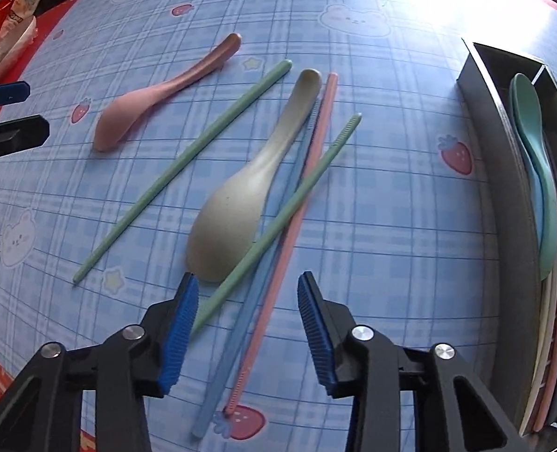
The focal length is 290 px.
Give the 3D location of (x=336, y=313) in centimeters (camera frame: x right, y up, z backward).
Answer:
(1.9, -2.9, -9.0)

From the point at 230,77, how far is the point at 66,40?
33.1 centimetres

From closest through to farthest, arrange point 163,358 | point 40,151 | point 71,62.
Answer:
point 163,358 → point 40,151 → point 71,62

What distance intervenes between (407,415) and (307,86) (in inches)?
8.21

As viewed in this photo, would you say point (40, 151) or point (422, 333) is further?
point (40, 151)

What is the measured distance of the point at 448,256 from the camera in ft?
0.47

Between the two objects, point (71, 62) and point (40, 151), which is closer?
point (40, 151)

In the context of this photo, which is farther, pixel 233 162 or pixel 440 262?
pixel 233 162

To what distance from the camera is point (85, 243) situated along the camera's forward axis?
0.17 metres

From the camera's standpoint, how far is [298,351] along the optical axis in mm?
142

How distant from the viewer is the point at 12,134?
92mm

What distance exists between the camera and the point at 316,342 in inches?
3.45

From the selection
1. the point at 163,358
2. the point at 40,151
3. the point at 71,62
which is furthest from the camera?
the point at 71,62

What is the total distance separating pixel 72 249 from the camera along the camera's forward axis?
6.81 inches

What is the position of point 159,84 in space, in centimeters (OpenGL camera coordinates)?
(-9.2, 11.2, -19.3)

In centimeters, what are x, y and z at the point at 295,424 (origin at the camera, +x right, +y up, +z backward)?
(1.3, -10.9, -13.0)

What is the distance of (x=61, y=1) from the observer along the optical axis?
1.240 ft

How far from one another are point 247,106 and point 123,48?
0.18 meters

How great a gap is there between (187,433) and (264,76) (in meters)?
0.24

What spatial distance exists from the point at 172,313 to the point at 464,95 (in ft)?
0.77

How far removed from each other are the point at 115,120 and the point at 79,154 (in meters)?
0.05

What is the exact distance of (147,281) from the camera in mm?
161

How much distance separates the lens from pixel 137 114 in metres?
0.18
